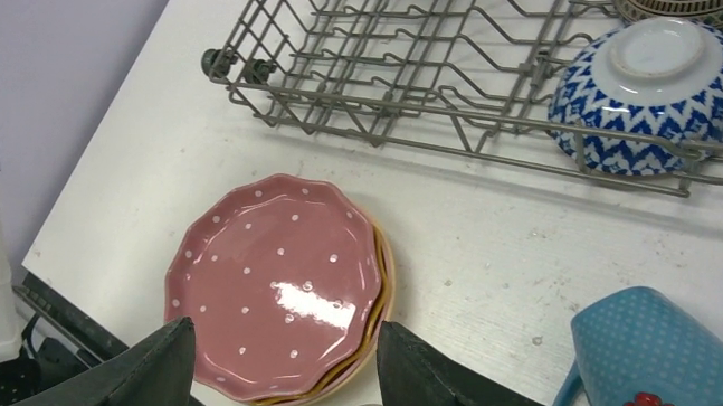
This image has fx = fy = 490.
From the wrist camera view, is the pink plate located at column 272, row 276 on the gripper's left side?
Yes.

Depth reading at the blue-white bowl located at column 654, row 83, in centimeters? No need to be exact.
30

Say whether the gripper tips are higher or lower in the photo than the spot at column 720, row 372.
Higher.

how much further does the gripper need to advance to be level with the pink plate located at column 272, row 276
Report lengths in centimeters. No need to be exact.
18

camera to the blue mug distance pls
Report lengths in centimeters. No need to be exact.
24

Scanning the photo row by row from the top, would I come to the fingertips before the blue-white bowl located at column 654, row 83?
No.

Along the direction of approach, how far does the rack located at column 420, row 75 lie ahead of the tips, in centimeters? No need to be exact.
36

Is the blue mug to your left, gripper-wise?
No.

